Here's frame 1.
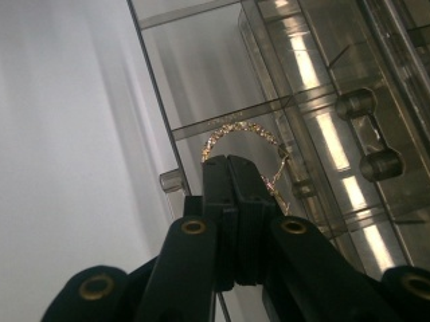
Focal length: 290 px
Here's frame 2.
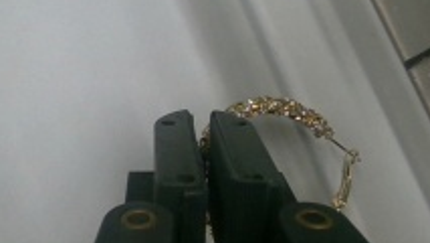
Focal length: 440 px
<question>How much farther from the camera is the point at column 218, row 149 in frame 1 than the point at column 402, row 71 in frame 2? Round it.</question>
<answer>5 centimeters</answer>
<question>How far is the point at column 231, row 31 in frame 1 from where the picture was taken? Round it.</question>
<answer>about 22 centimeters</answer>
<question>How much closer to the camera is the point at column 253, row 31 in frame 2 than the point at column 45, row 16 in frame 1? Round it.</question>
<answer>6 centimeters</answer>
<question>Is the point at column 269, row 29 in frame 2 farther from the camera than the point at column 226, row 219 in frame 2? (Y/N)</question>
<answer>Y</answer>
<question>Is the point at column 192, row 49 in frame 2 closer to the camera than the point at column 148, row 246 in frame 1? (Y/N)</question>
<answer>Y</answer>
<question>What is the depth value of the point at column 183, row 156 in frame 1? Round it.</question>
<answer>about 19 centimeters</answer>
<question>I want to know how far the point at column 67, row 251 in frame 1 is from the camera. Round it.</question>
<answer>about 17 centimeters</answer>
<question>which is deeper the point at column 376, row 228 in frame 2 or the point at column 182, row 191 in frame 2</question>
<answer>the point at column 376, row 228 in frame 2</answer>
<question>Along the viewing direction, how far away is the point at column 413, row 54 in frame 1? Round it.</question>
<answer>about 10 centimeters</answer>
